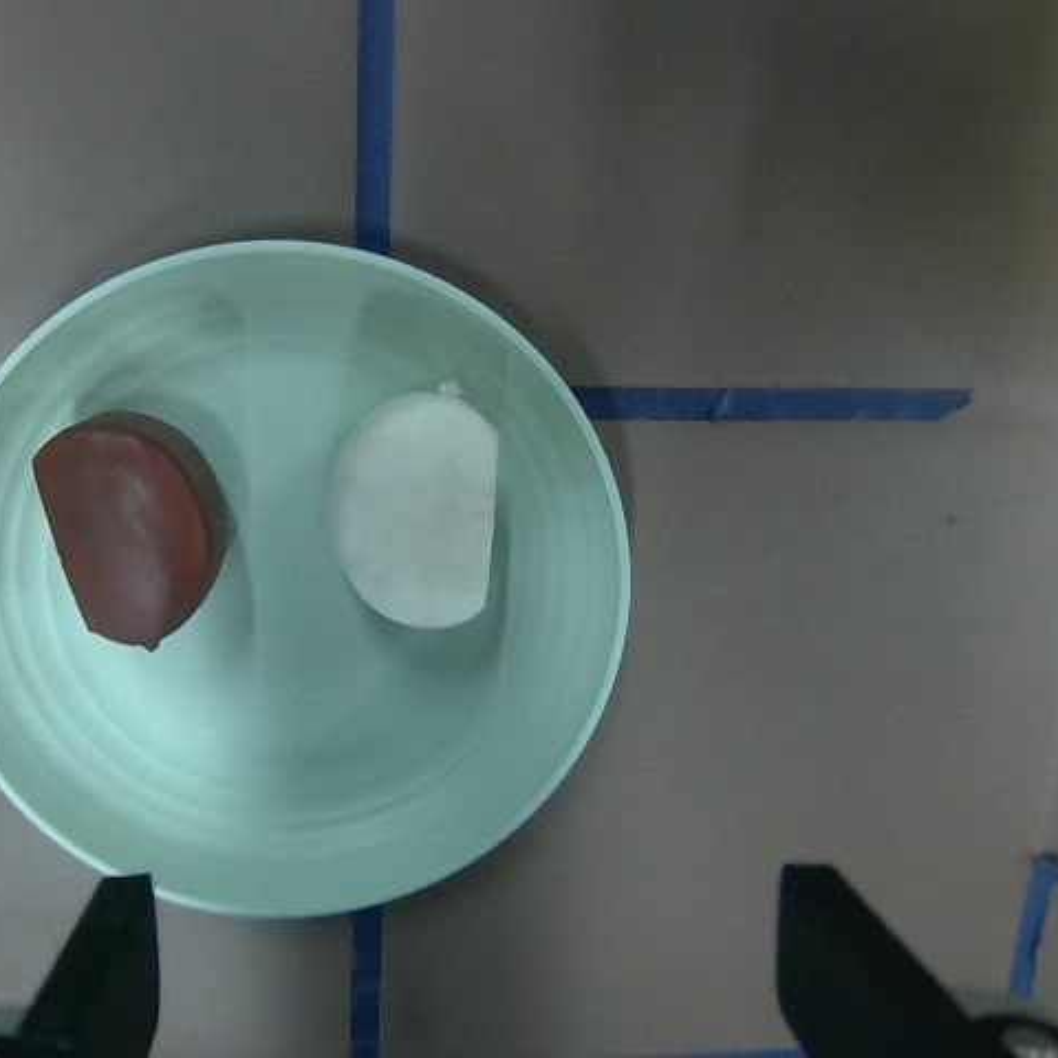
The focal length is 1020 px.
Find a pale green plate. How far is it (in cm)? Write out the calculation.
Position in the image: (309, 754)
Edges: (276, 243), (276, 915)
Size in the image = 915 − 243 = 672 px
Real size ≈ 20.1 cm
Distance = focal length × real size / size in the image = 1020 × 20.1 / 672 = 30.5 cm
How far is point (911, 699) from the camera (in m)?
0.340
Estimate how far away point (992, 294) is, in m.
0.308
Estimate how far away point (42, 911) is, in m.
0.340
